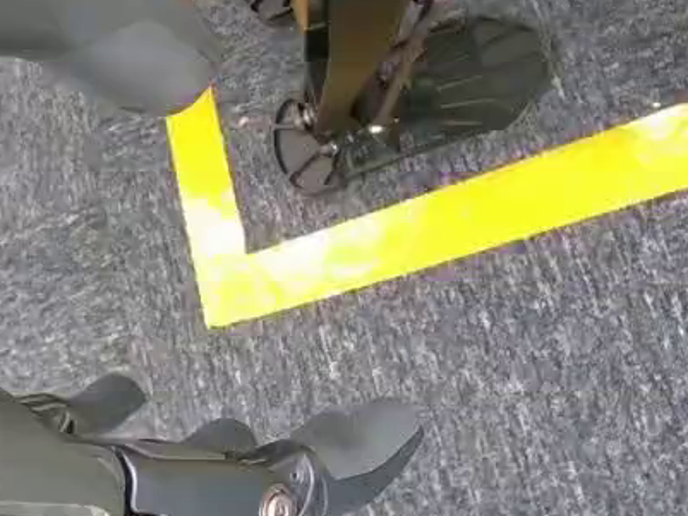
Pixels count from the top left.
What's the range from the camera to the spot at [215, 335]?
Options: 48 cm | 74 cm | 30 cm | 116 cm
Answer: 74 cm
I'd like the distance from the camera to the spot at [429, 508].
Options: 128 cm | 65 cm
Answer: 65 cm
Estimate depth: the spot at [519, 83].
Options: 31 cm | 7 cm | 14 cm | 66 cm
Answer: 66 cm
